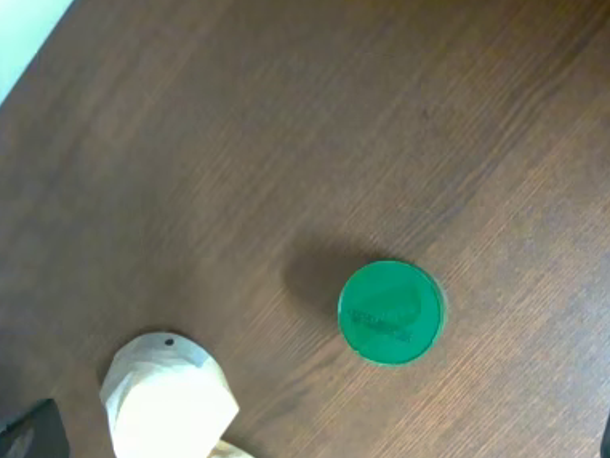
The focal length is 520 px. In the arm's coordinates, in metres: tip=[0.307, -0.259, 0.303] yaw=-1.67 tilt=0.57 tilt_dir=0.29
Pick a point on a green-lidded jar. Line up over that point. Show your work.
Green-lidded jar: at (393, 305)
Going straight down, the gripper lands at: (432, 328)
Gap right in the image ≈ -0.024 m
Gap up in the image ≈ 0.015 m
Image right, in the arm's axes = (cos(yaw), sin(yaw)) = (cos(-1.67), sin(-1.67)) = (-0.099, -0.995)
Image up, in the arm's axes = (-sin(yaw), cos(yaw)) = (0.995, -0.099)
Move = gap right * image right + gap up * image up = -0.024 * (-0.099, -0.995) + 0.015 * (0.995, -0.099) = (0.017, 0.022) m
New position = tip + move = (0.307, -0.259) + (0.017, 0.022) = (0.324, -0.237) m
Distance to move = sqrt(0.017^2 + 0.022^2) = 0.028 m
Already lined up (within 0.02 m)? 0.028 >= 0.02, so no
